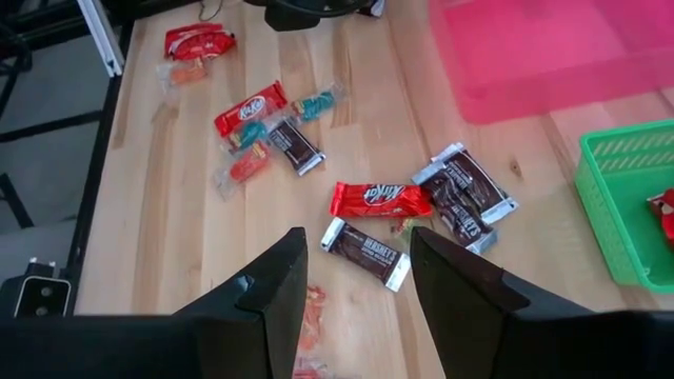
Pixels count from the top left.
Is the Euclidean distance from the gripper fingertips to the red candy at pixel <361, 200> greater than 10 cm? (yes/no)
=> Yes.
Relative to the red candy, tell me if the green basket at pixel <626, 166> is right or left in the image.
=> Right.
Would the gripper fingertips overshoot the green basket at pixel <626, 166> given a forward move of 30 cm? (yes/no)
=> Yes.
